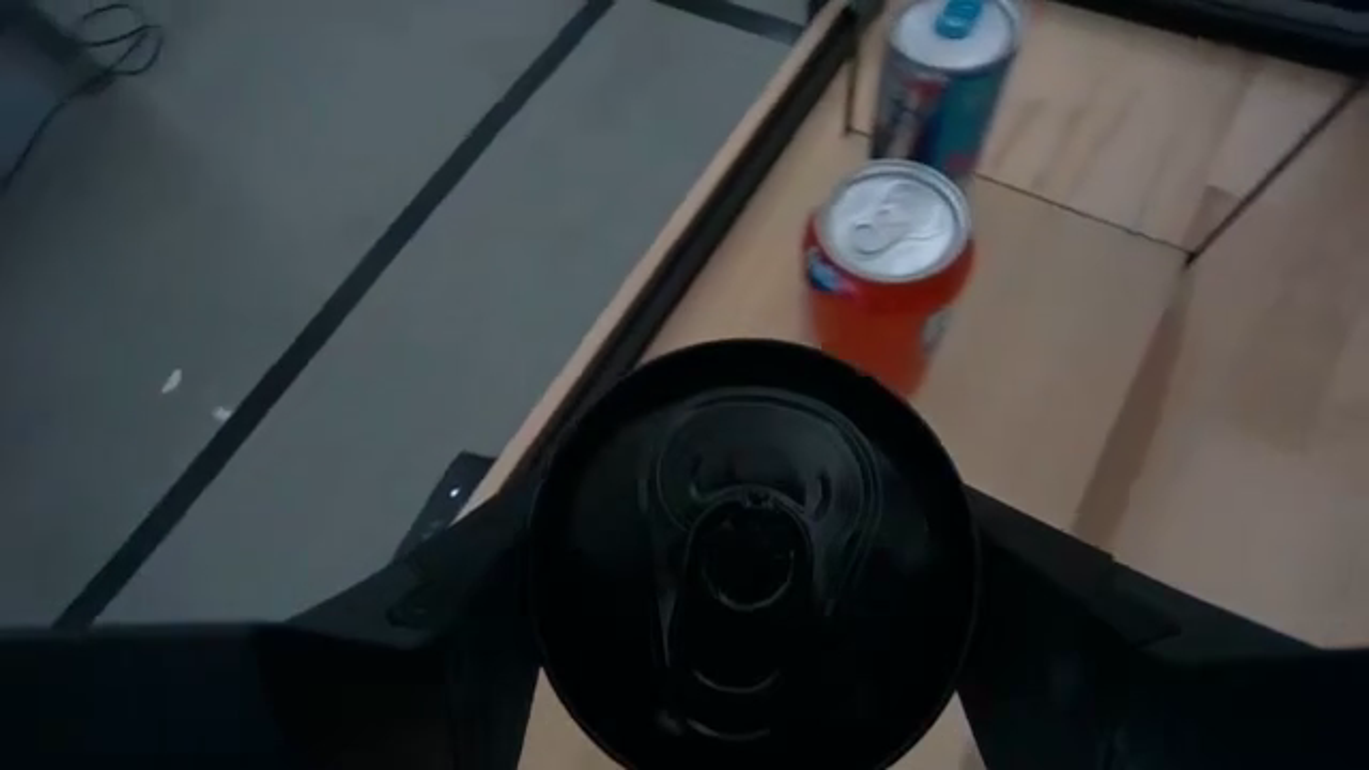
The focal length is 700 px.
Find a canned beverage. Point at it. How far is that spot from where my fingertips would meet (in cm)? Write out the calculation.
Where the fingertips would meet: pixel (753, 513), depth ≈ 11.0 cm
Canned beverage: pixel (886, 236), depth ≈ 25.2 cm
Ahead = object depth - fingertip depth = 25.2 - 11.0 = 14.2 cm
Right of the fingertips ≈ 6.2 cm
Down from the fingertips ≈ -7.6 cm
Total distance = √(ahead² + right² + down²) = √(14.2² + 6.2² + (-7.6)²) = 17.3 cm
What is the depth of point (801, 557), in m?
0.085
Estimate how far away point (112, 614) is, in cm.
135.8
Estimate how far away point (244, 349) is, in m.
1.575
